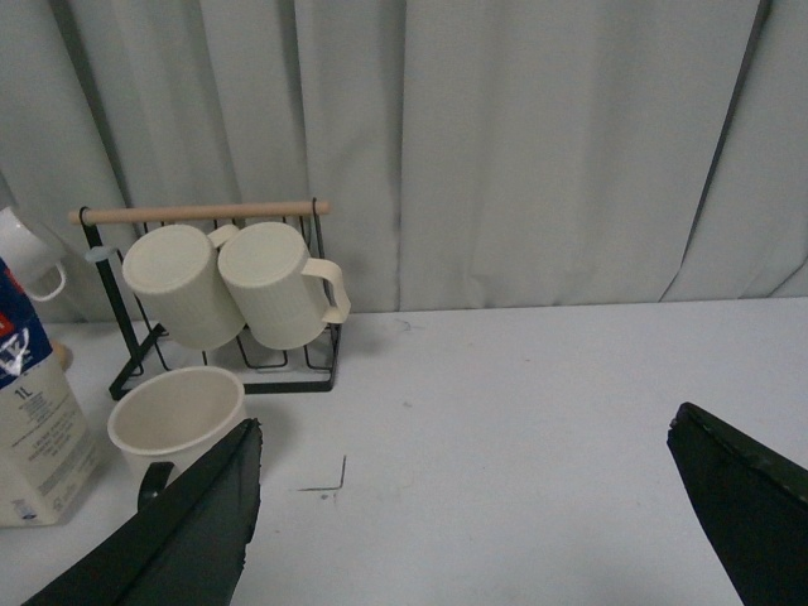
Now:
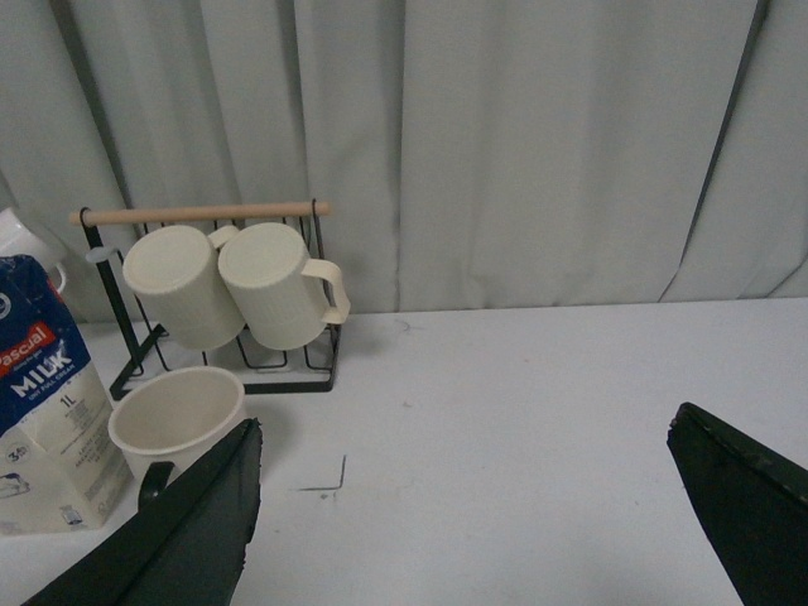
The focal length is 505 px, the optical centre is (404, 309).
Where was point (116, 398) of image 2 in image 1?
[116, 397]
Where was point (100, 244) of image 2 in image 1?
[99, 243]
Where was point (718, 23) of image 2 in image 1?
[721, 21]
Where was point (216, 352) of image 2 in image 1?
[216, 352]
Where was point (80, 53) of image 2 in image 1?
[79, 52]
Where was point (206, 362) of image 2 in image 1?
[206, 362]
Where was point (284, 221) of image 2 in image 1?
[284, 220]
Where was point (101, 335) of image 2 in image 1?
[101, 334]
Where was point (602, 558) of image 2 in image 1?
[604, 559]
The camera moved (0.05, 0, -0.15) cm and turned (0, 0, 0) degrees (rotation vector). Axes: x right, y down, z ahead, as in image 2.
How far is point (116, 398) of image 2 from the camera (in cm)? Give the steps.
Match in image 1: (116, 397)
Lens distortion: small
Corrected for the turn = (116, 397) rotated by (0, 0, 0) degrees = (116, 397)
Shift in y = 397 - 398 = -1 px, too small to triangulate
Depth by eye: about 50.4 cm
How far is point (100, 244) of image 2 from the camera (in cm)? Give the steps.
Match in image 1: (99, 243)
Lens distortion: small
Corrected for the turn = (99, 243) rotated by (0, 0, 0) degrees = (99, 243)
Shift in x = 99 - 100 = -1 px, too small to triangulate
Depth by eye: about 48.4 cm
